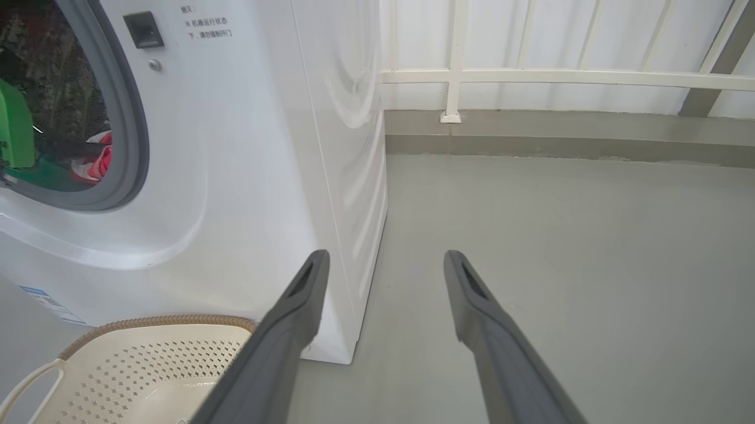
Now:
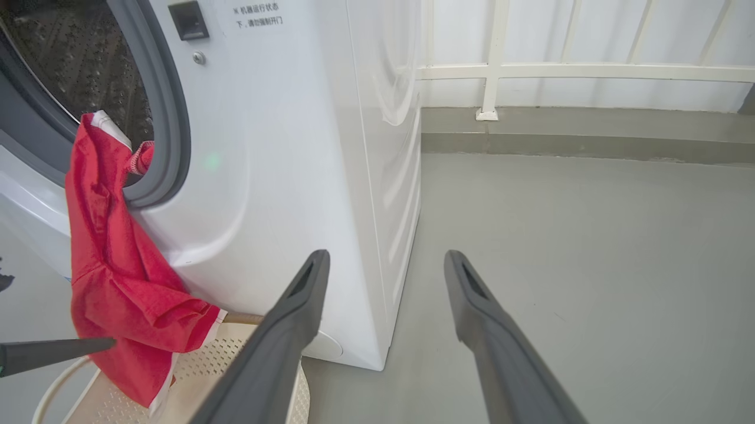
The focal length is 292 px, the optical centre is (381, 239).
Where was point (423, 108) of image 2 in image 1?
[387, 111]
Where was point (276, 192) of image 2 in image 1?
[235, 193]
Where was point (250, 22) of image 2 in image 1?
[201, 34]
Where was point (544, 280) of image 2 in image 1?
[502, 272]
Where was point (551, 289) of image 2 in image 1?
[508, 281]
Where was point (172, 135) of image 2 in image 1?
[129, 139]
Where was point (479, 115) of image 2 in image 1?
[443, 118]
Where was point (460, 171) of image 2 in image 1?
[426, 171]
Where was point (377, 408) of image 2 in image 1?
[345, 401]
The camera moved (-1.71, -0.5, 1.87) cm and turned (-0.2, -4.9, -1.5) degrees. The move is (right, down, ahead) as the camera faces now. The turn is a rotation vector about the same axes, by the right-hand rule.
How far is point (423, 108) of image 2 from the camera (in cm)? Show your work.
In image 1: (387, 111)
Lens distortion: small
Corrected for the turn = (387, 111) rotated by (0.2, 4.9, 1.5) degrees = (416, 110)
Disparity in x = 416 − 423 = -7 px, too small to triangulate
Depth by eye ≈ 126.2 cm
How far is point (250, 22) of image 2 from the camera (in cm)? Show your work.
In image 1: (201, 34)
Lens distortion: too large to triangulate
Depth by eye ≈ 16.5 cm
